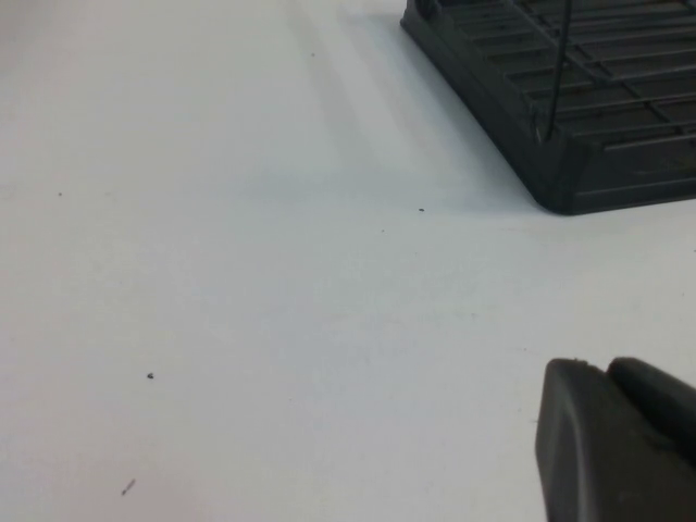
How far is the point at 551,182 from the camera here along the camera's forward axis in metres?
0.35

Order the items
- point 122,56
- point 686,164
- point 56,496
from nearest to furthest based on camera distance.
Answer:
point 56,496
point 686,164
point 122,56

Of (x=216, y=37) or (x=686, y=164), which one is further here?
(x=216, y=37)

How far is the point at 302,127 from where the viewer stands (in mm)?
449

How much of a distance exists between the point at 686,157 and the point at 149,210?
0.30m

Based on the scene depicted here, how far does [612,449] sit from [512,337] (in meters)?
0.22

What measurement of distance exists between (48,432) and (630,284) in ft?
0.89

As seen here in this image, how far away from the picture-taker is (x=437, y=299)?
320mm

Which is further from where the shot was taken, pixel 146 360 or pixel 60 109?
pixel 60 109

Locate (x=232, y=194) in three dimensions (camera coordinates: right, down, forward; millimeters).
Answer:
(-65, -45, 392)

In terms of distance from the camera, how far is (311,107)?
0.47 meters

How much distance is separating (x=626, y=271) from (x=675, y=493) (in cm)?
27.9

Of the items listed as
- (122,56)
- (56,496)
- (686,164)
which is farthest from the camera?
(122,56)

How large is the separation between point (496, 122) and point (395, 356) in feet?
0.65

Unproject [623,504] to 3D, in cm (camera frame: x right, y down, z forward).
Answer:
(2.9, 2.4, 6.9)

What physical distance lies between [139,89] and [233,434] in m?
0.32

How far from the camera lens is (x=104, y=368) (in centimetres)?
29.5

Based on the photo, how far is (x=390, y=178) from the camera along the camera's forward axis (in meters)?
0.40

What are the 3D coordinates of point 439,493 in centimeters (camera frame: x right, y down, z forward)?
(3.6, 8.2, 24.3)

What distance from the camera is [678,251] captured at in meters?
0.34

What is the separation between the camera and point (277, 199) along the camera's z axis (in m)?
0.39

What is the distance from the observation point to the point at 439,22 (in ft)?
1.62

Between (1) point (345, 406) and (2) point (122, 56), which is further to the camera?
(2) point (122, 56)
